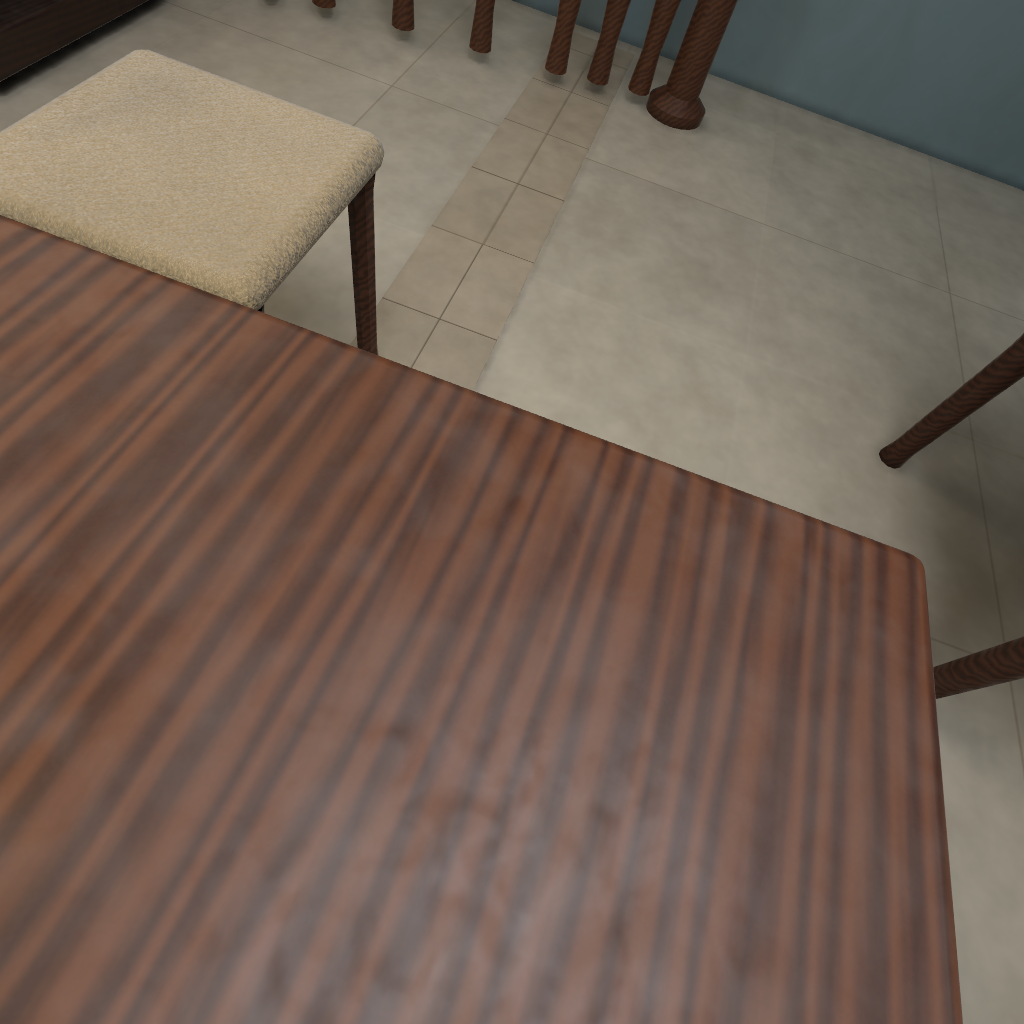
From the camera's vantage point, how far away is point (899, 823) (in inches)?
13.08

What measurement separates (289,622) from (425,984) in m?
0.185

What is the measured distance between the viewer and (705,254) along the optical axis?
193.9 cm

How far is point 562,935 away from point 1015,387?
2365 millimetres

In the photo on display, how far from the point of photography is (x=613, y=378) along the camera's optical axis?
62.06 inches

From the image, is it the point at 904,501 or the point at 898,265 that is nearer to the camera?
the point at 904,501

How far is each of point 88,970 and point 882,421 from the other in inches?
77.64

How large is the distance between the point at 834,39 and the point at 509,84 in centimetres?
139.9

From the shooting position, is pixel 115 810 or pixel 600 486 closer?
pixel 115 810

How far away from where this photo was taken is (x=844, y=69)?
248.4 centimetres

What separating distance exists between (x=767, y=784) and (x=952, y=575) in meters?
1.479

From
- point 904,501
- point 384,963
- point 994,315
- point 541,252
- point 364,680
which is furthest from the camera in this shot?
point 994,315

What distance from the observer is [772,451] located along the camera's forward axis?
1.551 m

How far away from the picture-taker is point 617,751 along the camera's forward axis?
0.323 meters

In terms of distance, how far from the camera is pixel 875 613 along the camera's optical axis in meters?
0.400

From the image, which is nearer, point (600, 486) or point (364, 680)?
point (364, 680)

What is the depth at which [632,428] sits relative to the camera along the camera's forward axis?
150.0 centimetres

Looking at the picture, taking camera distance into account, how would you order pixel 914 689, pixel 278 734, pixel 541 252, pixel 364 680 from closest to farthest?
pixel 278 734
pixel 364 680
pixel 914 689
pixel 541 252

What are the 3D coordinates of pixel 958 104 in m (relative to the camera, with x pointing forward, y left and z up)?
(2.464, -1.902, 1.736)

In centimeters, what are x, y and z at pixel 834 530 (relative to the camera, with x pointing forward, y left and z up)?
(43.1, -24.0, -1.4)

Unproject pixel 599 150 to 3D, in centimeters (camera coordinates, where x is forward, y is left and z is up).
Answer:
(214.0, -32.4, 133.7)

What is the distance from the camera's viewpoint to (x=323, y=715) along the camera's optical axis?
30.5 cm

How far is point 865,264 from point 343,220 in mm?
1813
